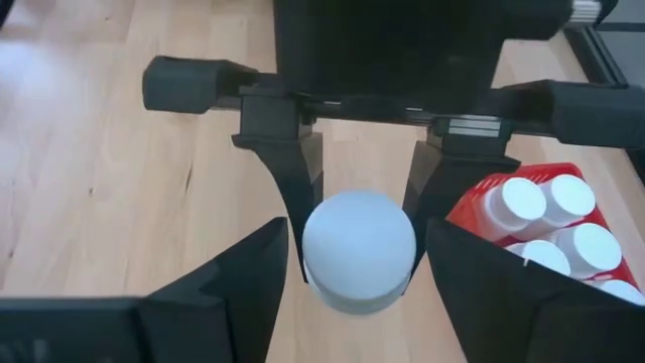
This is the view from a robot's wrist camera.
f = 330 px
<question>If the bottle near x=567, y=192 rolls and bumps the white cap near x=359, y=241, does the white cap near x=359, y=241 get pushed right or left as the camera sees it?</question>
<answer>left</answer>
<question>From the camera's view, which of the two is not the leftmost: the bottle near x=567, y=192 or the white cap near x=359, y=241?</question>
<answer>the bottle</answer>
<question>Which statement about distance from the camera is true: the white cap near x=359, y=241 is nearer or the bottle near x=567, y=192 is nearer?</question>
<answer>the white cap is nearer</answer>
